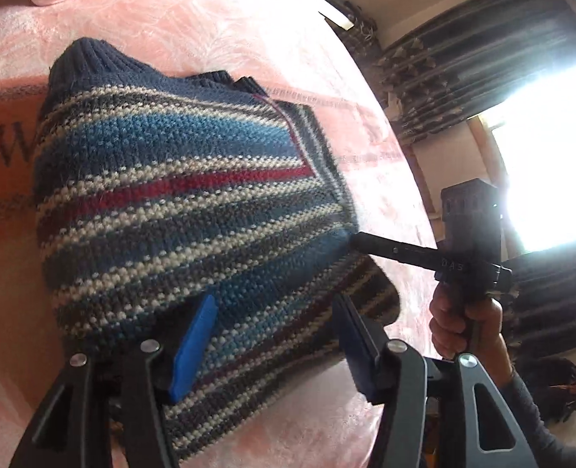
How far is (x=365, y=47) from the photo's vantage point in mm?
1814

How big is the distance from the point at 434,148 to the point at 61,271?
2.519 meters

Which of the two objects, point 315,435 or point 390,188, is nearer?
point 315,435

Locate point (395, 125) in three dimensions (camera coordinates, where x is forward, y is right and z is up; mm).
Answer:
(2084, 1000, 1002)

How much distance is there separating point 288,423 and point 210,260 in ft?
0.525

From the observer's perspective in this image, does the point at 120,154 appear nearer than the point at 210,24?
Yes

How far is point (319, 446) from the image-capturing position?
18.6 centimetres

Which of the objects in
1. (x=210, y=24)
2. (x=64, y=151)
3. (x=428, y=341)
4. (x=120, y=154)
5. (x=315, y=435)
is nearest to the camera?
(x=64, y=151)

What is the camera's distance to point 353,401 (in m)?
0.231

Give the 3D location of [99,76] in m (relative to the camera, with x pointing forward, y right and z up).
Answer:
(0.085, -0.094, 0.081)

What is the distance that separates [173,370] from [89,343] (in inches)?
1.79

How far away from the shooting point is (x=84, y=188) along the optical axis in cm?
8.0

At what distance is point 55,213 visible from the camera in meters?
0.073

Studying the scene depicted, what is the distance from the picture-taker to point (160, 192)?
4.34 inches

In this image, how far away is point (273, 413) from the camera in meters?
0.169

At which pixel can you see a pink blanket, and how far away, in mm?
(197, 35), 230 mm

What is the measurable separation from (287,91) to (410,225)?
0.363m

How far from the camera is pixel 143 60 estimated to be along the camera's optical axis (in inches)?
6.93
